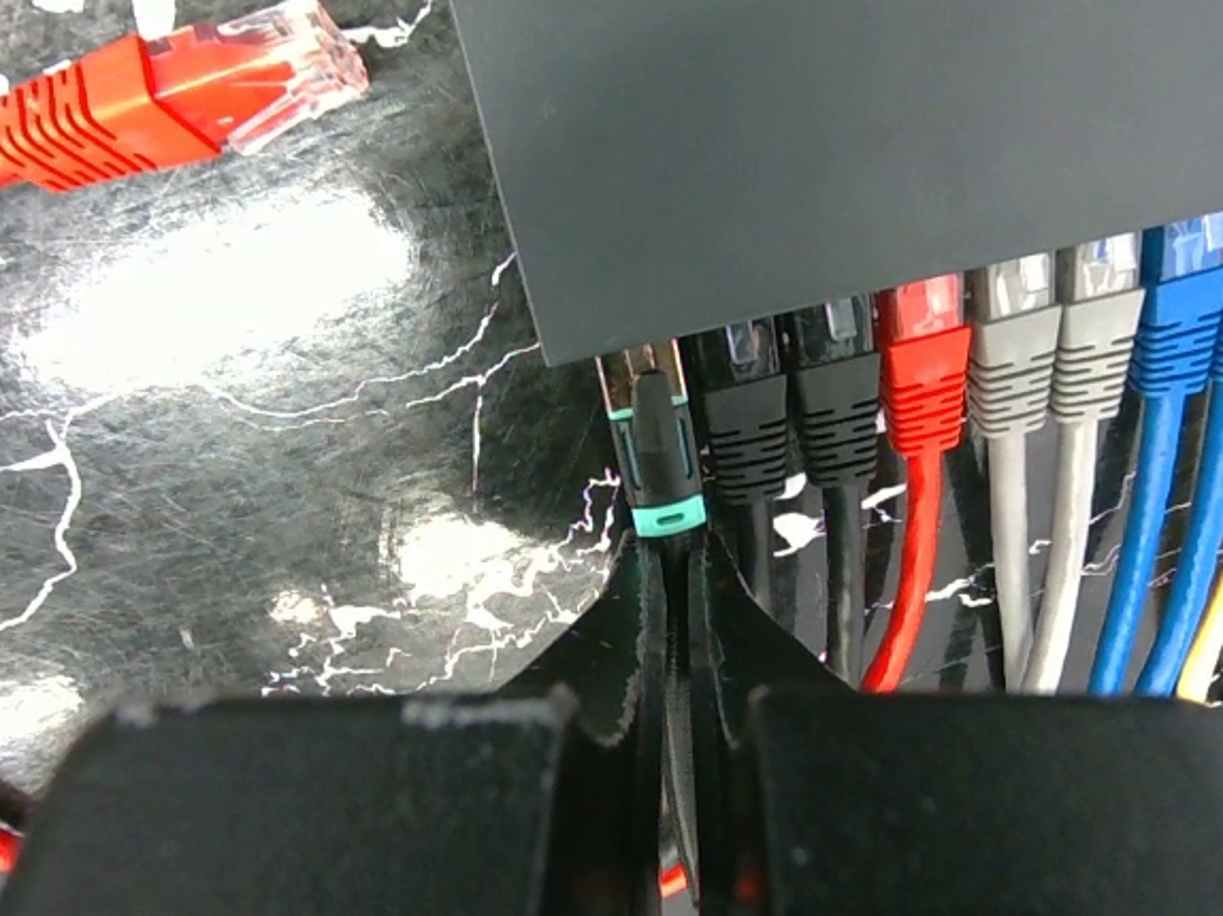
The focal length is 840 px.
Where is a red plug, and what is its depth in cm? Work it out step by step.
Position in the image: (190, 94)
Endpoints: (162, 39), (189, 161)
Size in the image = sqrt((189 - 162)**2 + (161 - 39)**2) = 125 px
True size ~ 1.4 cm
Depth = focal length * true size / size in the image = 840 * 1.4 / 125 = 9.4 cm
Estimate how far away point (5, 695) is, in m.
0.142
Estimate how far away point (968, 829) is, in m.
0.030
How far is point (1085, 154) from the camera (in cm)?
10.8
